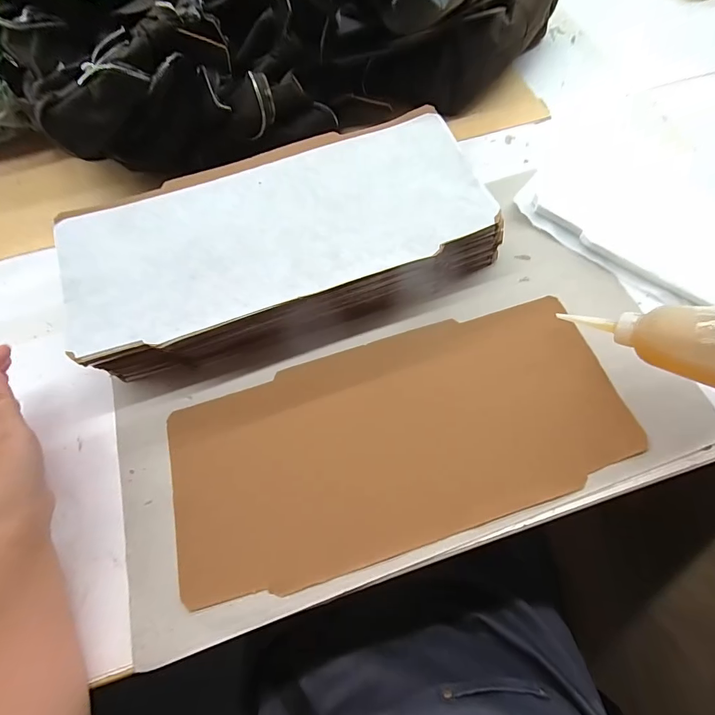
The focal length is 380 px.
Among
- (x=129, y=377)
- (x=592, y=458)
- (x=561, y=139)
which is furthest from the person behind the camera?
(x=561, y=139)

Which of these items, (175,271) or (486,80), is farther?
(486,80)

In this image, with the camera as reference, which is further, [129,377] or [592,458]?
[129,377]

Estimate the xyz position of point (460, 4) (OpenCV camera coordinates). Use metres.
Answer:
(0.121, -0.413, 0.441)

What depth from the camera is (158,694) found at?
53.3 centimetres

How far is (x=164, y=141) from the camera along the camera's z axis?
17.95 inches

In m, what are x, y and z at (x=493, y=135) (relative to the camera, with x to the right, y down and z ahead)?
(0.183, -0.298, 0.507)

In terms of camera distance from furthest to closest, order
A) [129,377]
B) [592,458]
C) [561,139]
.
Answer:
[561,139]
[129,377]
[592,458]

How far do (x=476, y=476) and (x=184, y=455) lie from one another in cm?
29.0

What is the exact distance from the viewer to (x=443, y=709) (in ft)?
1.063

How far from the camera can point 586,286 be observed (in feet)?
1.367

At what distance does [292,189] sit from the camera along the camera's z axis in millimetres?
401

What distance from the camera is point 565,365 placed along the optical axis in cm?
37.8

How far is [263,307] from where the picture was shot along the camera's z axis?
0.355 meters

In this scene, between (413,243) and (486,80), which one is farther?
(486,80)

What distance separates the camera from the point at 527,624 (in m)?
0.418

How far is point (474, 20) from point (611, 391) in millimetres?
462

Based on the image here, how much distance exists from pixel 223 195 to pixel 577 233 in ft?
1.302

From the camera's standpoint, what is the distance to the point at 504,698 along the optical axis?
12.86 inches

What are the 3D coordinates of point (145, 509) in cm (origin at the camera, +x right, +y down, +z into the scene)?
(-19.2, 13.7, 34.1)

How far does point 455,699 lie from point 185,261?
18.67 inches

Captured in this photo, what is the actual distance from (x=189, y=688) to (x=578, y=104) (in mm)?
1010

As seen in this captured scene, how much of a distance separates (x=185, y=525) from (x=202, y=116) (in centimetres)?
44.5
